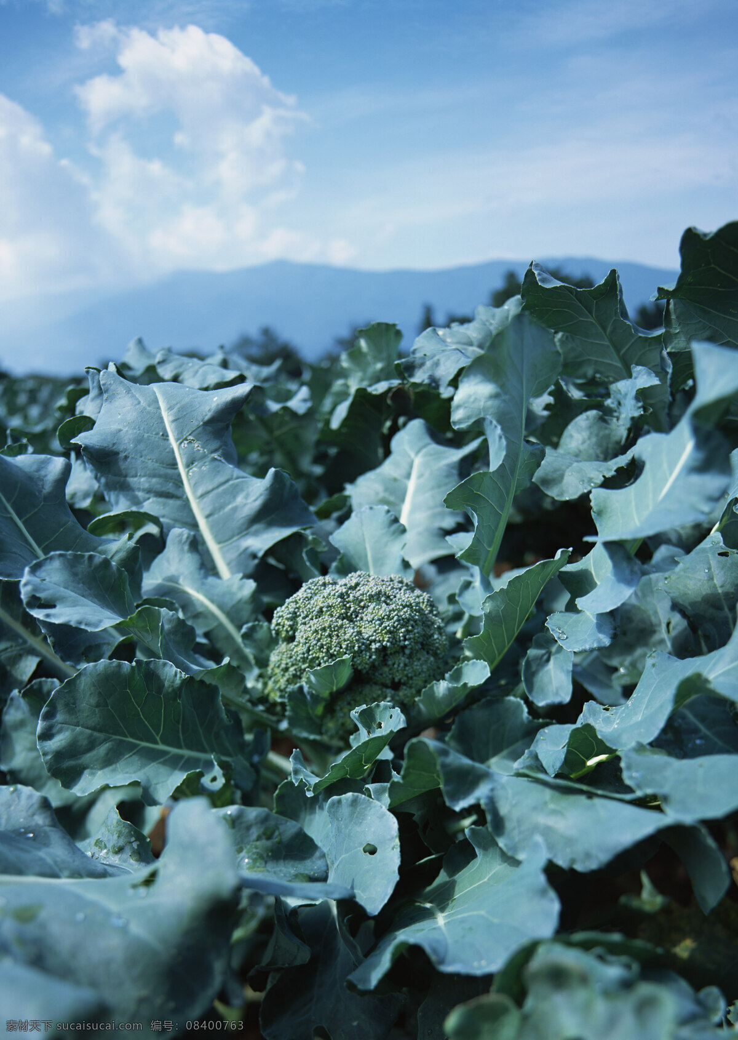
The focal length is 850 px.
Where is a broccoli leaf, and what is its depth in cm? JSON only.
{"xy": [135, 729], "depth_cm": 63.1}
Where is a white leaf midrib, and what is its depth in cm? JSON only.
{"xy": [194, 498], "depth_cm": 80.0}
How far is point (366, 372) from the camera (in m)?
1.047
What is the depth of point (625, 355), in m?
0.788
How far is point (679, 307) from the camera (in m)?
0.711
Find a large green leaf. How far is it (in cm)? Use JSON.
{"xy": [503, 428], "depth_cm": 65.2}
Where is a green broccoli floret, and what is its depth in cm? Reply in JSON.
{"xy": [363, 634], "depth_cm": 69.0}
